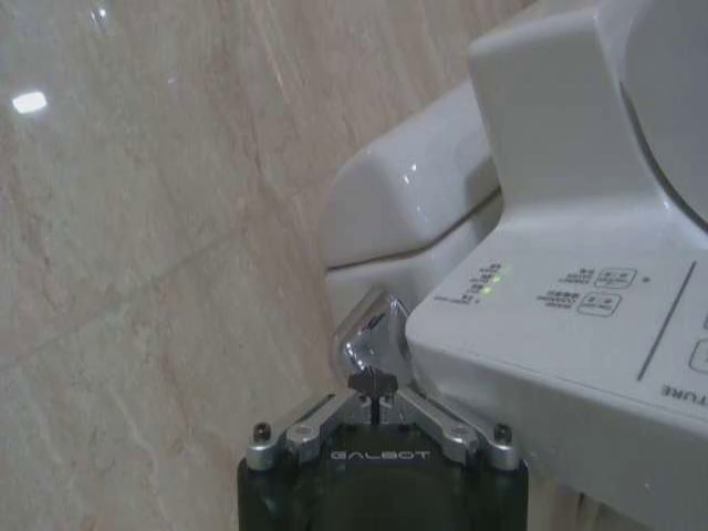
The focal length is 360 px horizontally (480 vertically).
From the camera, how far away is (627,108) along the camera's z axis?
6.18 inches

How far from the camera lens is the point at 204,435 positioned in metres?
0.276

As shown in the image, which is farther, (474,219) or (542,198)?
(474,219)

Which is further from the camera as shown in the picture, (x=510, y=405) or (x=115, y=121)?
(x=115, y=121)

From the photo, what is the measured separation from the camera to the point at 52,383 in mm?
235

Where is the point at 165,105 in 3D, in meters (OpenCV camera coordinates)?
(-0.159, -0.106, 0.300)

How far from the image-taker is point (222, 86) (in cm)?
32.9

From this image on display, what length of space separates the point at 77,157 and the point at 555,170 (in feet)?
1.044

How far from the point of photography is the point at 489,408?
145 millimetres

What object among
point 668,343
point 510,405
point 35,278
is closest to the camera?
point 668,343

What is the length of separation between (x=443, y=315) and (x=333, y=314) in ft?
0.631

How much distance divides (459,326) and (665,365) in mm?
73

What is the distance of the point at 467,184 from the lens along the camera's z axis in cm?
25.8

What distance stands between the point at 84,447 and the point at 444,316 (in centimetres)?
24.2

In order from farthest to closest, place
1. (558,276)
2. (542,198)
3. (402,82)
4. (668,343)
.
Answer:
(402,82) > (542,198) > (558,276) > (668,343)

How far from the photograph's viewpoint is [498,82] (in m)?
0.191

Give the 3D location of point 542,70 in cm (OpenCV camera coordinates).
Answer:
(9.2, -7.5, 17.3)

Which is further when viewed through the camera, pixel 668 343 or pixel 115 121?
pixel 115 121

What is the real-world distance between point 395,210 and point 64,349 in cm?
23.5

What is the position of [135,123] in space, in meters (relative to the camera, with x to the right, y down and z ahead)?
(-0.175, -0.091, 0.286)

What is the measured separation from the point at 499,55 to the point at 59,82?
304 mm

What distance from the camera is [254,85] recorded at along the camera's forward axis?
1.139 feet

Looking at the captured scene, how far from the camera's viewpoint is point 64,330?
243 mm
